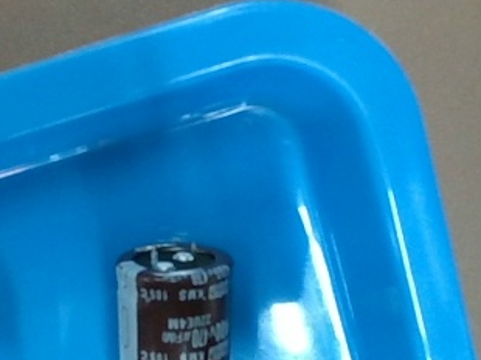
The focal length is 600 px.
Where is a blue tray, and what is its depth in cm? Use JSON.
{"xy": [415, 197], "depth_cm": 13.9}
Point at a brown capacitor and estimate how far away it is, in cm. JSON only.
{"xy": [180, 342], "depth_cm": 14.3}
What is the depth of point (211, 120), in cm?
16.3
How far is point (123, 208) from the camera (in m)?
0.17
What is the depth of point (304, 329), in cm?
17.5
